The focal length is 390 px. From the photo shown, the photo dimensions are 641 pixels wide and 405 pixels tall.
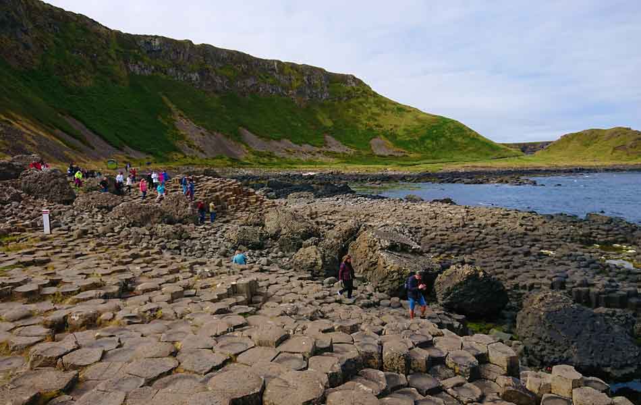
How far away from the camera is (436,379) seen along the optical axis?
731 centimetres

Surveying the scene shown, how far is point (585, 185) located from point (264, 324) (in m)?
77.6

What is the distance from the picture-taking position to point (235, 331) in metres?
8.27

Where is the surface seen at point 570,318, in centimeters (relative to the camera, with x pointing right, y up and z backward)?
(766, -357, -1184)

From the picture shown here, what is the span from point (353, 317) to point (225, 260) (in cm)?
836

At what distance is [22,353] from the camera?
7.03 metres

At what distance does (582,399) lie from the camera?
671cm

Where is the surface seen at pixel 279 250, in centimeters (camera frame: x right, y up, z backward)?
(-222, -259, -2072)

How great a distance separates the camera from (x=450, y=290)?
1462cm

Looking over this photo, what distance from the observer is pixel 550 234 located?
25.7m

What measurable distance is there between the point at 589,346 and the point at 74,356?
12.8 meters

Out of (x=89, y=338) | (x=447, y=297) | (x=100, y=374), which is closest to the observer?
(x=100, y=374)

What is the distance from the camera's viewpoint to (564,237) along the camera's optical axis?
24938 mm

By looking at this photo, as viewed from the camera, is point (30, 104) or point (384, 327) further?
point (30, 104)

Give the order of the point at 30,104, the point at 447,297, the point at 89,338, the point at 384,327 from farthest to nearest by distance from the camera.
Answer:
the point at 30,104
the point at 447,297
the point at 384,327
the point at 89,338

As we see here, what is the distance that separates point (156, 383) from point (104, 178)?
3074 centimetres

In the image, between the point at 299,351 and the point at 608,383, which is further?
the point at 608,383

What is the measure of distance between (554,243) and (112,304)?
24.1 meters

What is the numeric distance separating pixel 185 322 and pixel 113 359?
2.13 meters

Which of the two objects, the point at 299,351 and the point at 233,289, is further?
the point at 233,289

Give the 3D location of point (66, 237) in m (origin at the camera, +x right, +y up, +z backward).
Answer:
(-11.83, -1.65, -18.00)

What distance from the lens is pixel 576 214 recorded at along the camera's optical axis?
1457 inches

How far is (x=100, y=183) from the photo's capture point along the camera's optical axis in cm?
3078
